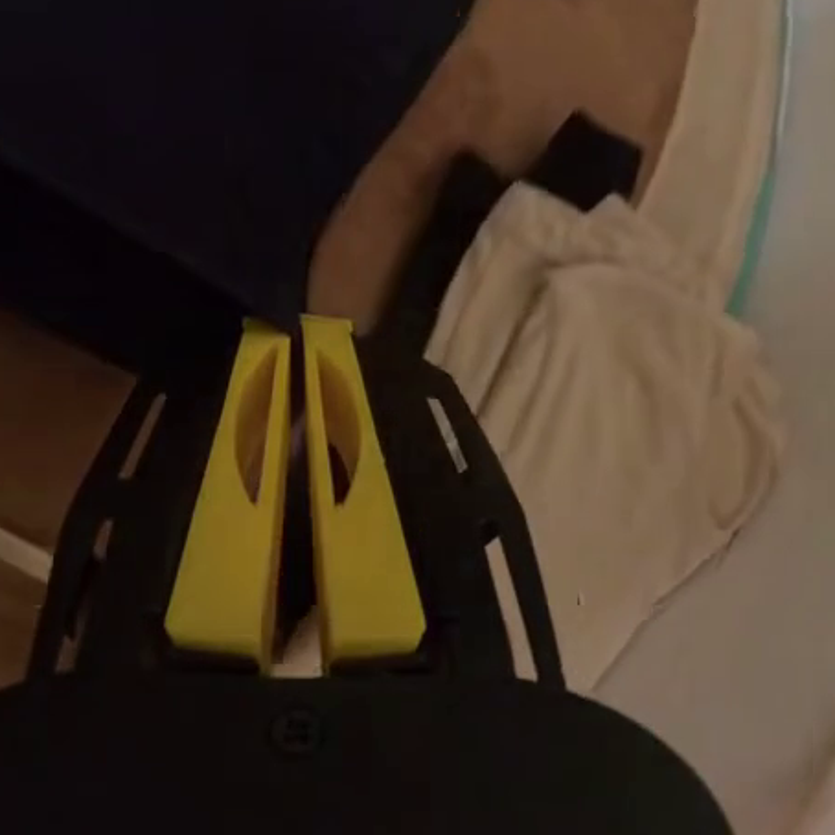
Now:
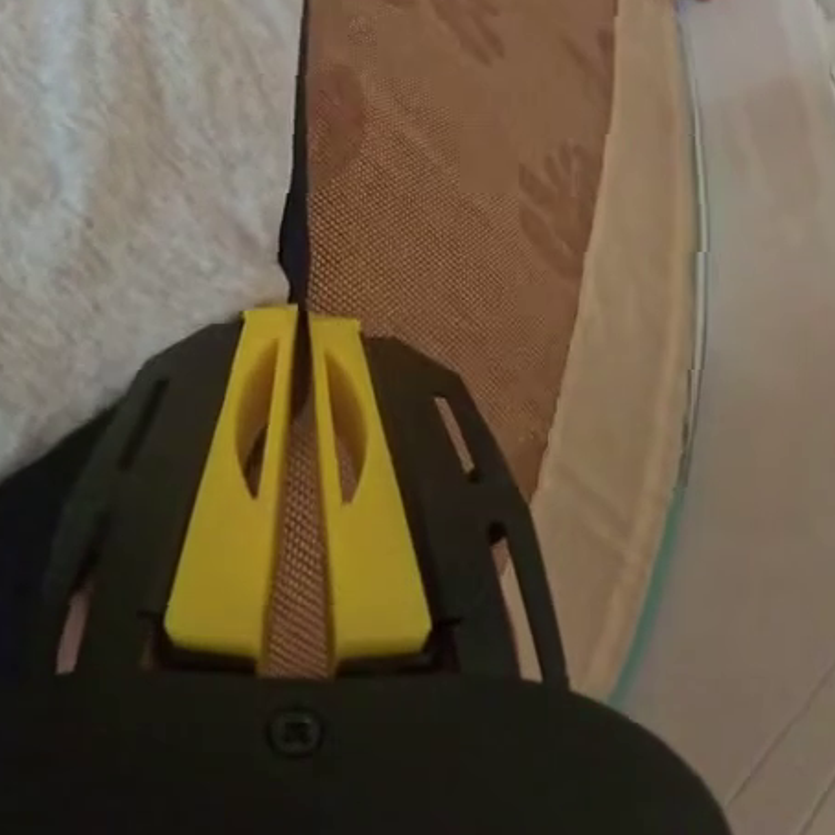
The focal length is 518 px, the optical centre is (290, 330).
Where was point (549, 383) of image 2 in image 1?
[677, 66]
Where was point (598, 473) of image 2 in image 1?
[714, 139]
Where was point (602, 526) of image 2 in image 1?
[719, 177]
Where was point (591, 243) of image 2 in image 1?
out of view
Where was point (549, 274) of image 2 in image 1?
[673, 5]
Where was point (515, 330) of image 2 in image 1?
[654, 26]
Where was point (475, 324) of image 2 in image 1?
[630, 13]
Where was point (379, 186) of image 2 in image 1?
out of view
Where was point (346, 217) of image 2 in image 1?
out of view
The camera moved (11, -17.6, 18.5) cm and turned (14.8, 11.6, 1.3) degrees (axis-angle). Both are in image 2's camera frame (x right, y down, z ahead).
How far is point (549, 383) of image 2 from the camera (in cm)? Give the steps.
Same point in image 1: (677, 66)
Lens distortion: too large to triangulate
Depth by eye ≈ 30.0 cm
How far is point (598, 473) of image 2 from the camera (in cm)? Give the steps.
Same point in image 1: (714, 139)
Lens distortion: too large to triangulate
Depth by eye ≈ 31.1 cm
